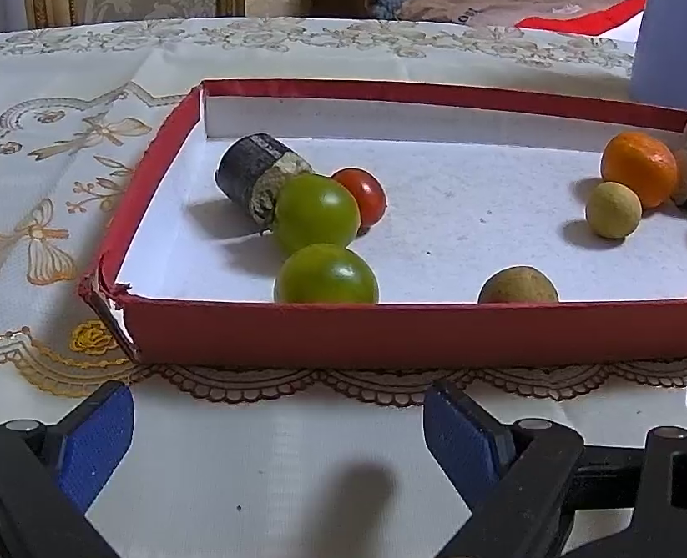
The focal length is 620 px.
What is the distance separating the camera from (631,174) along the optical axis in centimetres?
29.0

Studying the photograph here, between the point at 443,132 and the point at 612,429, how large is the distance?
20.8 cm

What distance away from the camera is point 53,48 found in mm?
508

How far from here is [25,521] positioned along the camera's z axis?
6.5cm

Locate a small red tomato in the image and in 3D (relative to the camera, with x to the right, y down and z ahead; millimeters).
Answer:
(361, 197), at (7, -34, 257)

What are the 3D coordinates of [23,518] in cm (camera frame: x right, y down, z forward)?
(-3.8, 3.0, 6.5)

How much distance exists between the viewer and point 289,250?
0.779 ft

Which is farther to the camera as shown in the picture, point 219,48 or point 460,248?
point 219,48

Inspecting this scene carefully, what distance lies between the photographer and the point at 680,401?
0.640ft

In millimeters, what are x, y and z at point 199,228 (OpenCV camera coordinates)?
(-62, -22, 264)

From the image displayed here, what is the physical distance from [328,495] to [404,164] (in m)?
0.20

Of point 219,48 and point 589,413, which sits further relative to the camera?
point 219,48

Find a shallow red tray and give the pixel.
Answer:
(494, 334)

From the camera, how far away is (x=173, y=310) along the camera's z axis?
17.5 cm

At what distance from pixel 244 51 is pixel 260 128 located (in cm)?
19.4

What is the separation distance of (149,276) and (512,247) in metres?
0.15

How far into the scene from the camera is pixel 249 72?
44.9 centimetres

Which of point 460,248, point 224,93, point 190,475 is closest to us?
point 190,475

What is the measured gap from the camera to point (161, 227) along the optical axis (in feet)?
0.80
